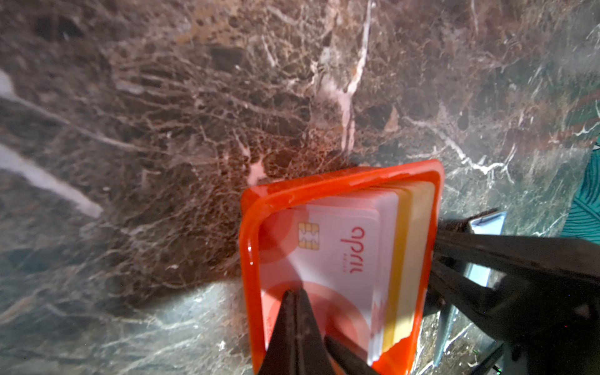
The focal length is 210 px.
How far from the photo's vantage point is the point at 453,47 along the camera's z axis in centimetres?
14.3

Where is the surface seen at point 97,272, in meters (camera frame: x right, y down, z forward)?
(-0.072, 0.032, 0.077)

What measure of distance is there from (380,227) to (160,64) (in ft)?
0.318

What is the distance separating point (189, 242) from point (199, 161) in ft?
0.109

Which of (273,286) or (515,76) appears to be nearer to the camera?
(273,286)

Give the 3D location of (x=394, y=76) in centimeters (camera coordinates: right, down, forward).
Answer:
(6.0, -5.8, 12.4)

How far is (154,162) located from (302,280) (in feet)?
0.243

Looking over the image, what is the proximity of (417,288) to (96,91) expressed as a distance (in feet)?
0.517

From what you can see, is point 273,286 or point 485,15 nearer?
point 273,286

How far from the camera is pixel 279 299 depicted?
9.6 cm

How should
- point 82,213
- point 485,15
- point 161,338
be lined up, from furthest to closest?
point 485,15 > point 161,338 > point 82,213

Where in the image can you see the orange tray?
[341, 181]

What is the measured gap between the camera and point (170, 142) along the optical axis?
0.079 meters

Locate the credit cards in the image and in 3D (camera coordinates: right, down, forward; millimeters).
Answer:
(337, 259), at (18, 30, 86)

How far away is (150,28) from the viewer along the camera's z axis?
0.226 ft

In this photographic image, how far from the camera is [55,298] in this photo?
7.3cm

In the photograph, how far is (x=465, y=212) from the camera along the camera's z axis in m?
0.209

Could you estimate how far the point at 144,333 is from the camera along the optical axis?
9.0cm

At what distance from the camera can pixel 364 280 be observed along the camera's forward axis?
87 mm
